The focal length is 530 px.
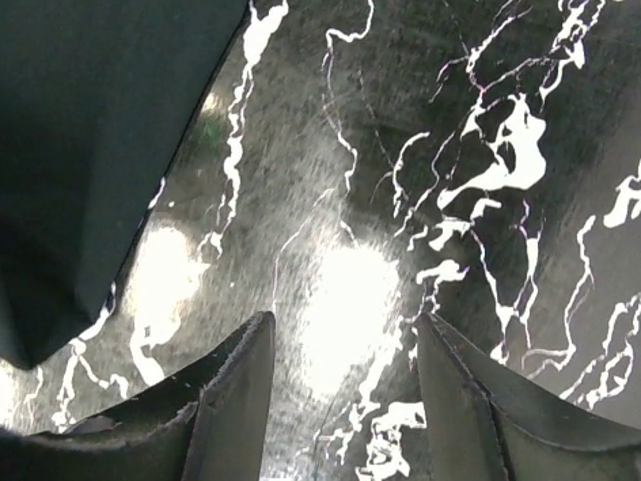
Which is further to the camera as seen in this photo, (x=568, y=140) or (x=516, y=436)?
(x=568, y=140)

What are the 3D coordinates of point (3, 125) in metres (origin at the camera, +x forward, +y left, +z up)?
(0.274, 0.158, 0.057)

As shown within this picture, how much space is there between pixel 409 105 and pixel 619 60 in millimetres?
88

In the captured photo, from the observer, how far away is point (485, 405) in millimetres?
82

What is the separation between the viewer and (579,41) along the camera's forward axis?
0.215 m

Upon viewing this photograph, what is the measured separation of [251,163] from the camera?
0.839 ft

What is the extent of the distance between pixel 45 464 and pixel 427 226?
0.215 metres

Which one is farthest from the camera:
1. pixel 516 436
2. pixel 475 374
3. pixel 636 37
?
pixel 636 37

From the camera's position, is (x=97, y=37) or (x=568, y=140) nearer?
(x=568, y=140)

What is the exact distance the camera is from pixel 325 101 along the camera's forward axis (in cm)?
24.2

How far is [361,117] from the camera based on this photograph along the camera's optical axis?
241 mm

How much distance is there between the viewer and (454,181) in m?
0.238

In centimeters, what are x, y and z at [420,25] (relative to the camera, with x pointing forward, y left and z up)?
(22.7, -4.3, 9.2)

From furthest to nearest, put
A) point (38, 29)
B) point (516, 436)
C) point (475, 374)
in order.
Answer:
point (38, 29) → point (475, 374) → point (516, 436)

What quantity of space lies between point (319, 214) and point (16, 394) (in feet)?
0.699

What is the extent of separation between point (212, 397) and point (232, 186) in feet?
0.592

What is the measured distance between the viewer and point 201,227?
0.880 feet

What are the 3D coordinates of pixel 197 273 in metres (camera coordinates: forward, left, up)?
(0.274, 0.062, -0.017)

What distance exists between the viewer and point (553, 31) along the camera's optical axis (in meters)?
0.217

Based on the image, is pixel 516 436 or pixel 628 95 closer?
pixel 516 436

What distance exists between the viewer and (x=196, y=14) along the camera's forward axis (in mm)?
243

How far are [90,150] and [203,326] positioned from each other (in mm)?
104

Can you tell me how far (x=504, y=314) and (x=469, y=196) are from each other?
5.9 cm
